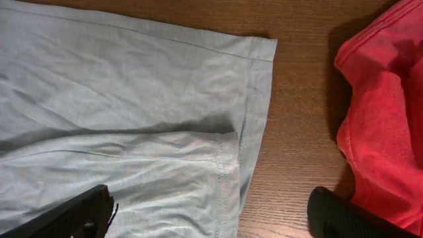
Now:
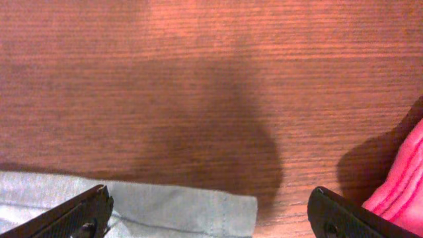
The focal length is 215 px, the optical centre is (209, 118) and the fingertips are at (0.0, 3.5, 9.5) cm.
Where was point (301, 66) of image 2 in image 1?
out of view
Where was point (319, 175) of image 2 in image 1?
[316, 37]
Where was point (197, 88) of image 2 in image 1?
out of view
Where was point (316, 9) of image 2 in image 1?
out of view
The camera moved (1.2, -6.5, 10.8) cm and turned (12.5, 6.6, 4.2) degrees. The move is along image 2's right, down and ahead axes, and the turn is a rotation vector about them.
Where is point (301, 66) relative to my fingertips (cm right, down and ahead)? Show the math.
Match in image 1: out of view, so can't triangulate
Estimated depth ~ 12.5 cm
Right of the camera = (x - centre x) * depth / focal length = (301 - 209) * 12.5 / 215 = 5.3 cm
Down from the camera = (y - centre y) * depth / focal length = (66 - 118) * 12.5 / 215 = -3.0 cm
From the fingertips = (right, down, depth) - fingertips = (5.3, -3.0, 12.5) - (0.0, 3.5, 9.5) = (5.3, -6.5, 3.0) cm
Between the fingers? no
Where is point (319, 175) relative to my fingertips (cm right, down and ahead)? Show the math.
Match in image 1: (316, 37)
Lens distortion: small
Corrected for the turn = (316, 37) rotated by (-12.5, -6.6, -4.2) degrees = (278, 84)
Shift in y = 84 - 175 = -91 px
Pixels from centre = 84 - 118 = -34 px
Depth = (focal length * move down - pixels from centre * move ahead) / shift = (215 * (-6.5) - (-34) * 10.8) / (-91) = (-1397.5 - (-367.2)) / (-91) = -1030.3 / (-91) = 11.3 cm
Right of the camera = (x - centre x) * depth / focal length = (319 - 209) * 11.3 / 215 = 5.8 cm
Down from the camera = (y - centre y) * depth / focal length = (175 - 118) * 11.3 / 215 = 3.0 cm
From the fingertips = (right, down, depth) - fingertips = (5.8, 3.0, 11.3) - (0.0, 3.5, 9.5) = (5.8, -0.5, 1.8) cm
Between the fingers? no
